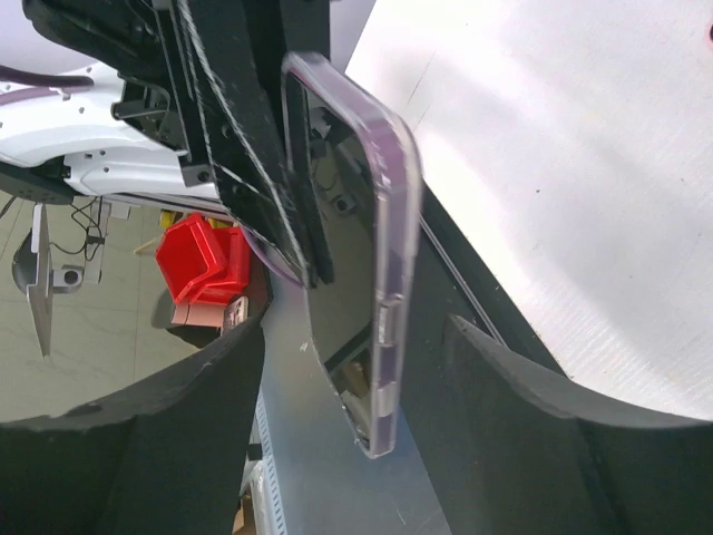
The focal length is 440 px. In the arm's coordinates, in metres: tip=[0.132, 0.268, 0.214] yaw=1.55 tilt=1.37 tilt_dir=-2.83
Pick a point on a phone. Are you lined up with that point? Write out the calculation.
Phone: pixel (342, 123)
Where the gripper would land if lowered straight down: (353, 324)
Error right in the image ~ 0.045 m (as if seen from straight overhead; perspective puts the point's pixel left of the landing spot)
Error up in the image ~ 0.041 m
Image right, in the arm's axes = (cos(yaw), sin(yaw)) = (cos(1.55), sin(1.55)) = (0.021, 1.000)
Image up, in the arm's axes = (-sin(yaw), cos(yaw)) = (-1.000, 0.021)
Move = error right * image right + error up * image up = 0.045 * (0.021, 1.000) + 0.041 * (-1.000, 0.021) = (-0.040, 0.046) m
New position = tip + move = (0.132, 0.268) + (-0.040, 0.046) = (0.092, 0.314) m
Length of the move = sqrt((-0.040)**2 + 0.046**2) = 0.061 m
Lined up (within 0.02 m)? 0.061 >= 0.02, so no
